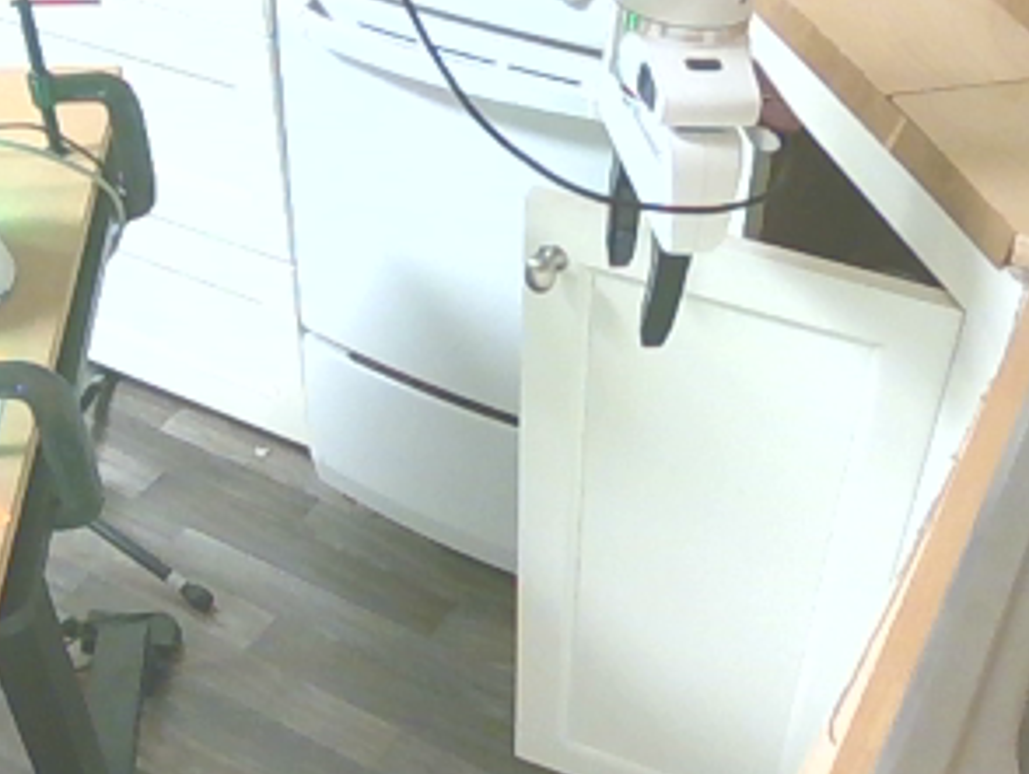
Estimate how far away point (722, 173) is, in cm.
80.9
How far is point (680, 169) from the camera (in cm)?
80.3
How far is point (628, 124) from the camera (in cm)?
91.1
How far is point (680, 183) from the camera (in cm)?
80.6
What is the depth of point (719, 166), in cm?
80.7
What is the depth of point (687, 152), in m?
0.801
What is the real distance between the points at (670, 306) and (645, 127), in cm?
11.9
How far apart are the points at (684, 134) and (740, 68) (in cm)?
5.4
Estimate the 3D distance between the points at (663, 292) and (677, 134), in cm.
13.4
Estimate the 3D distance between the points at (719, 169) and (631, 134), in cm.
11.2
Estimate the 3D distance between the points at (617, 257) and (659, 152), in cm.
15.4
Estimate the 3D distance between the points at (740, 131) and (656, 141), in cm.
6.6
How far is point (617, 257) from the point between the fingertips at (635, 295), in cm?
4.1
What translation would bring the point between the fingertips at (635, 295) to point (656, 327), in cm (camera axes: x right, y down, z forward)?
1.2, 2.2, -4.1
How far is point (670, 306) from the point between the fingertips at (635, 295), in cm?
5.7
